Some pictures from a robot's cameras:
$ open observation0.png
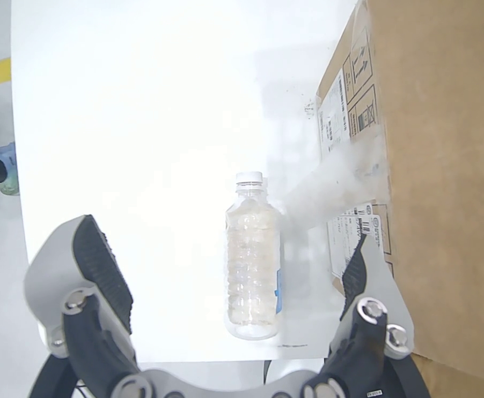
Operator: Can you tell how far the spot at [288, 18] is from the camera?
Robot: 32.7 centimetres
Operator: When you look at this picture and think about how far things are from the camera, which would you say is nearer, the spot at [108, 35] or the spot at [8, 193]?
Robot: the spot at [108, 35]
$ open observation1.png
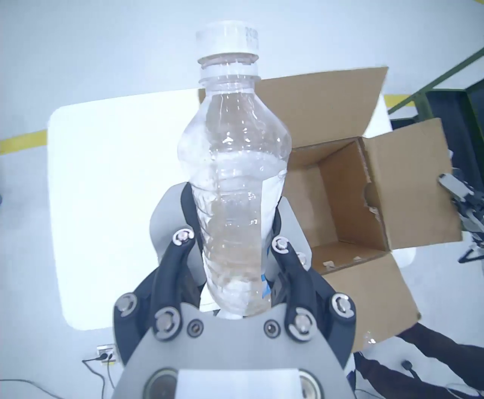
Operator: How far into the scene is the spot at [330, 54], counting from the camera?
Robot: 125.3 centimetres
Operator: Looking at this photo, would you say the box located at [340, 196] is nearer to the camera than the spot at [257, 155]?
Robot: no
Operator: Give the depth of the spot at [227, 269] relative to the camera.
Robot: 10.9 centimetres
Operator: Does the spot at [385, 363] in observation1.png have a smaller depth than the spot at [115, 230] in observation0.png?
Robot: no
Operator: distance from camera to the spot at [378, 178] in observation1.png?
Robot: 33.2 centimetres
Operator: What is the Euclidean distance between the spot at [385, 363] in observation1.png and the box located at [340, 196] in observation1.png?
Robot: 145.3 centimetres
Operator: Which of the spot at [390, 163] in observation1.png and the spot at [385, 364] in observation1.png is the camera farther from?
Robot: the spot at [385, 364] in observation1.png
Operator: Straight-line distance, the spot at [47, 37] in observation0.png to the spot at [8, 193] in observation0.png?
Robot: 95.6 centimetres
